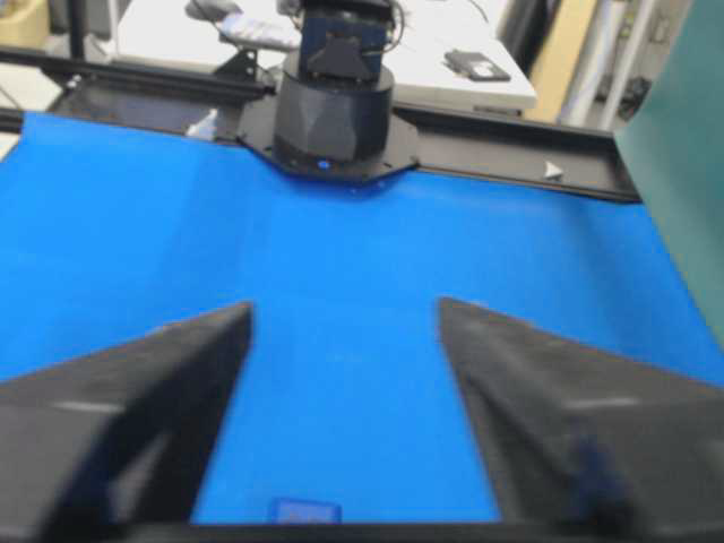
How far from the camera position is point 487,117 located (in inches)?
35.99

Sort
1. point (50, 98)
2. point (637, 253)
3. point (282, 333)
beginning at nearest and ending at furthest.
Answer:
point (282, 333) → point (637, 253) → point (50, 98)

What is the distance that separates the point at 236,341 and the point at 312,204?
578 mm

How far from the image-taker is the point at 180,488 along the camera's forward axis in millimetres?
119

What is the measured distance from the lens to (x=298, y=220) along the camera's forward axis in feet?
2.280

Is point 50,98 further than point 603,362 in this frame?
Yes

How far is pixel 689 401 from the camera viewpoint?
8.8 cm

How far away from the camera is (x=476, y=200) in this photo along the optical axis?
30.19 inches

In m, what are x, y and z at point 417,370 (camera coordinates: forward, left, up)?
(0.565, -0.046, -0.069)

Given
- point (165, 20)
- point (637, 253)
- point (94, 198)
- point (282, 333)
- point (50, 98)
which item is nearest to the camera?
point (282, 333)

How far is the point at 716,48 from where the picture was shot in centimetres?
74.0

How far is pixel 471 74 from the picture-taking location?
3.781 feet

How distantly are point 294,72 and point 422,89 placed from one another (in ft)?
1.278

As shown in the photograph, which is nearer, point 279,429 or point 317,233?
point 279,429

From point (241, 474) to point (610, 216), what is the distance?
1.666 feet

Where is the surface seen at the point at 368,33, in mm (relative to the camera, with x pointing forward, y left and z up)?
(723, -10, 243)

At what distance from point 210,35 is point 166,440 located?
1.049 metres

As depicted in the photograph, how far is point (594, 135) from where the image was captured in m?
0.917

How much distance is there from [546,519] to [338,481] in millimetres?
370

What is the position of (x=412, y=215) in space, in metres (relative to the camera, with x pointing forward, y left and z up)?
(0.728, -0.054, 0.065)

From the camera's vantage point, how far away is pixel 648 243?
0.754 metres

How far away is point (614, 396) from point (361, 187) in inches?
26.56

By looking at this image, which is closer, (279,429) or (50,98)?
(279,429)
